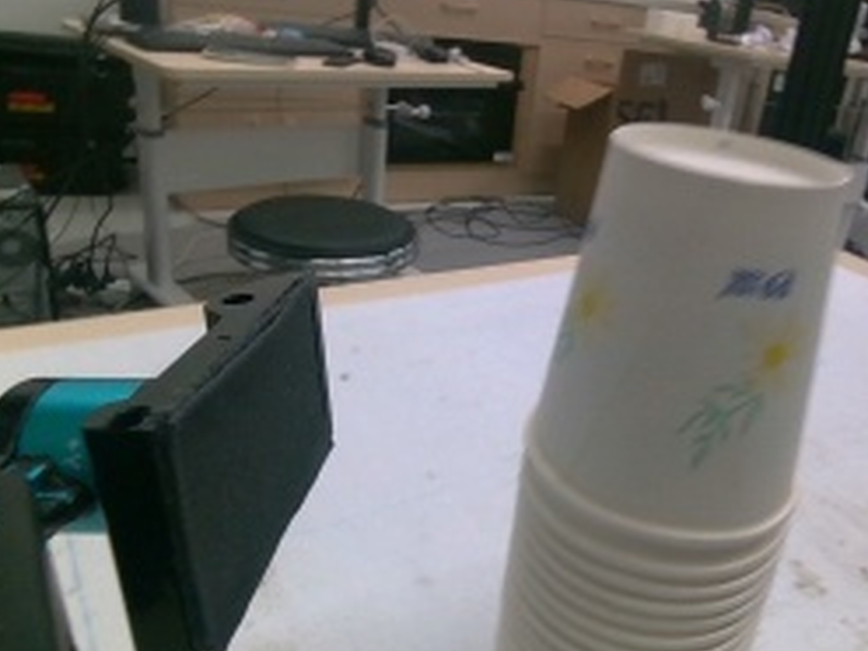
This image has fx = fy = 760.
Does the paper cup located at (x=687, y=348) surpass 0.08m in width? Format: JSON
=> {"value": false}
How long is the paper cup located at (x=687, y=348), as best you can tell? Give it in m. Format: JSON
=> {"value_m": 0.09}
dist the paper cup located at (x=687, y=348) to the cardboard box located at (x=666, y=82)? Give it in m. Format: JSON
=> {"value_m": 2.60}
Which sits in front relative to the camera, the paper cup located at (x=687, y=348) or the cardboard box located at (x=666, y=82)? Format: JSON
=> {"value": "paper cup"}
